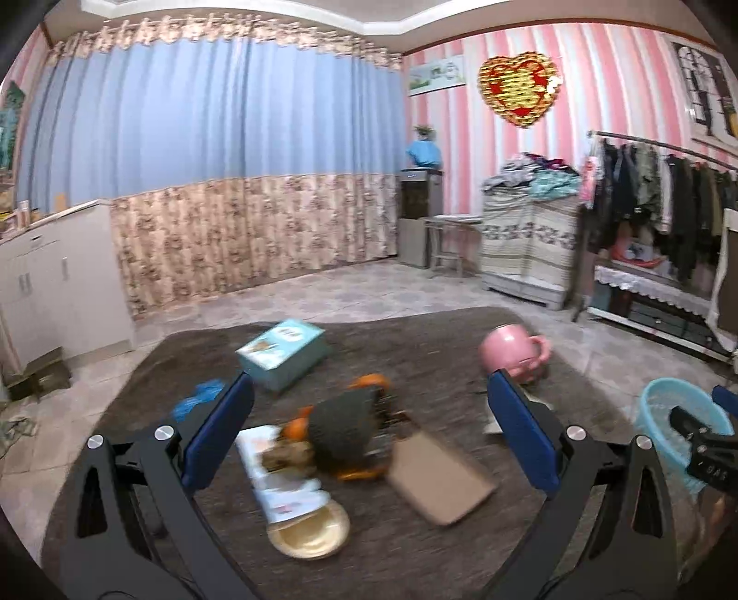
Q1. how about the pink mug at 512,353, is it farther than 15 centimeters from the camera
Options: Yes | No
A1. Yes

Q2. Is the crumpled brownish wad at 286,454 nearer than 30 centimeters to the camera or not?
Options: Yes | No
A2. Yes

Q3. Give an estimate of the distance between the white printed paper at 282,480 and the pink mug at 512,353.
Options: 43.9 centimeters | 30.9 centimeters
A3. 30.9 centimeters

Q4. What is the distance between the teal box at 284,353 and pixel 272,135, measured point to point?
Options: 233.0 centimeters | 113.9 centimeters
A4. 233.0 centimeters

